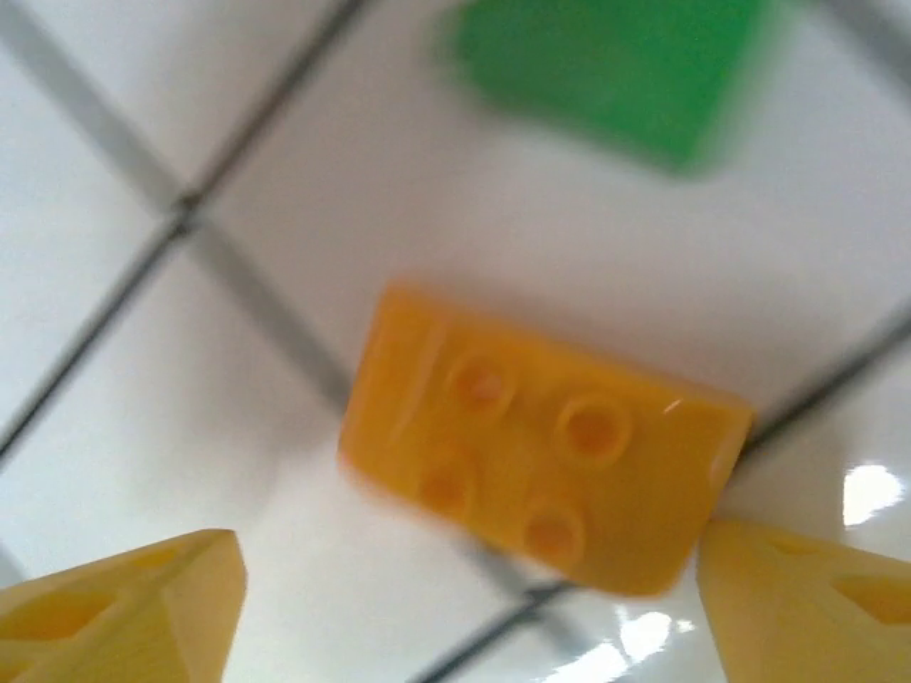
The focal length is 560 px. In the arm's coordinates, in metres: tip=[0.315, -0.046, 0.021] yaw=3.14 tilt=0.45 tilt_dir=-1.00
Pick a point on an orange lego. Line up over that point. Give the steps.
Orange lego: at (543, 434)
Where the gripper would land: (482, 527)
Offset right in the image ≈ 0.012 m
Offset up in the image ≈ 0.022 m
Image right, in the arm's axes = (cos(yaw), sin(yaw)) = (cos(3.14), sin(3.14)) = (-1.000, 0.002)
Image up, in the arm's axes = (-sin(yaw), cos(yaw)) = (-0.002, -1.000)
Move = offset right × image right + offset up × image up = 0.012 × (-1.000, 0.002) + 0.022 × (-0.002, -1.000) = (-0.012, -0.022) m
Target = tip + move = (0.315, -0.046) + (-0.012, -0.022) = (0.303, -0.068) m
Distance to move = √((-0.012)² + (-0.022)²) = 0.025 m
Lined up before the move (within 0.02 m)? 0.025 ≥ 0.02, so no
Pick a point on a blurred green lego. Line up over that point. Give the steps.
Blurred green lego: at (612, 66)
Where the gripper would land: (482, 527)
Offset right in the image ≈ 0.023 m
Offset up in the image ≈ 0.076 m
Image right, in the arm's axes = (cos(yaw), sin(yaw)) = (cos(3.14), sin(3.14)) = (-1.000, 0.002)
Image up, in the arm's axes = (-sin(yaw), cos(yaw)) = (-0.002, -1.000)
Move = offset right × image right + offset up × image up = 0.023 × (-1.000, 0.002) + 0.076 × (-0.002, -1.000) = (-0.023, -0.076) m
Target = tip + move = (0.315, -0.046) + (-0.023, -0.076) = (0.292, -0.122) m
Distance to move = √((-0.023)² + (-0.076)²) = 0.079 m
Lined up before the move (within 0.02 m)? 0.079 ≥ 0.02, so no
